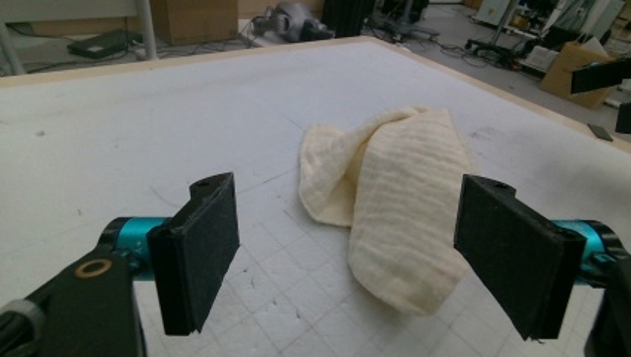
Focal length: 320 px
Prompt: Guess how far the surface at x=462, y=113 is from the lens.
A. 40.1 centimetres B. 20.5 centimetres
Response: A.

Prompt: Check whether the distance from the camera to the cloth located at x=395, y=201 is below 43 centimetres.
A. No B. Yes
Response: B.

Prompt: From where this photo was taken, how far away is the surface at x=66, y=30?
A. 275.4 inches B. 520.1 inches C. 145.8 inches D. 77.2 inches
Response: D.

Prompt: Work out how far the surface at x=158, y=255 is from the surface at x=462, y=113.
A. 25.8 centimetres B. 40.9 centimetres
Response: B.

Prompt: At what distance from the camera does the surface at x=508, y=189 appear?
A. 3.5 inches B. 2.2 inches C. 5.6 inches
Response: A.

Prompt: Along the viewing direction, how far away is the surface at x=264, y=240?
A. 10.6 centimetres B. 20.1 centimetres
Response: B.

